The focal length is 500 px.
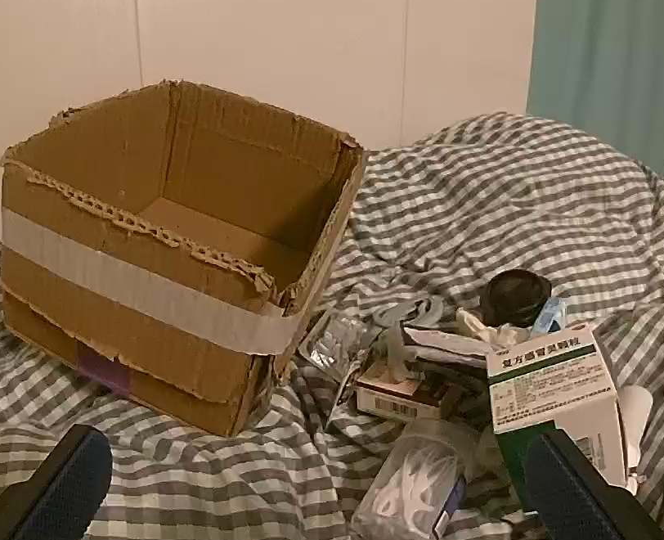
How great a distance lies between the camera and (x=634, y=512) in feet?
0.245

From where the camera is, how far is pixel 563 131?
61.4 cm

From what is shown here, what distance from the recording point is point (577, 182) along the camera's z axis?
1.785ft

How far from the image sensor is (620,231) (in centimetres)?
48.9

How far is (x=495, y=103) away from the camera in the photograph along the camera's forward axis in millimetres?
659

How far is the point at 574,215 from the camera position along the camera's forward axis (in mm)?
514

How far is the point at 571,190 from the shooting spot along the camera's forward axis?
539 mm

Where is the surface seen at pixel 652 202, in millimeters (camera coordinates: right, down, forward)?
(385, -83, 515)

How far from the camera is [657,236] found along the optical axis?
47.4 cm

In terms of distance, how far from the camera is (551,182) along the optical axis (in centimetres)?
54.7
